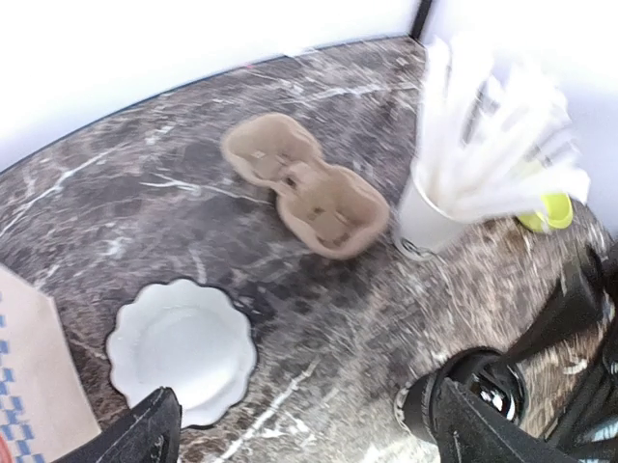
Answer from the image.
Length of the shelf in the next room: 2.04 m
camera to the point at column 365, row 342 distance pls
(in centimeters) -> Roughly 32.1cm.
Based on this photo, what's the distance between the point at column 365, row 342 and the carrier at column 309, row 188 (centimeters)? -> Roughly 17.4cm.
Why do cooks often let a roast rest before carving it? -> Resting helps the meat hold on to more of its juices when it is cut.
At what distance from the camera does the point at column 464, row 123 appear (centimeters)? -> Roughly 23.2cm.
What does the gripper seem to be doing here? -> Possibly handling items on a table
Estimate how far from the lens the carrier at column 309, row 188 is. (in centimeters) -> Roughly 36.1cm.
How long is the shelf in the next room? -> 2.04 m
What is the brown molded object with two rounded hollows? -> It looks like a molded cardboard carrier for two cups.
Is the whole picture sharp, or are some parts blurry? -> Some parts are blurry, especially toward the right side, and the upper background looks very bright.
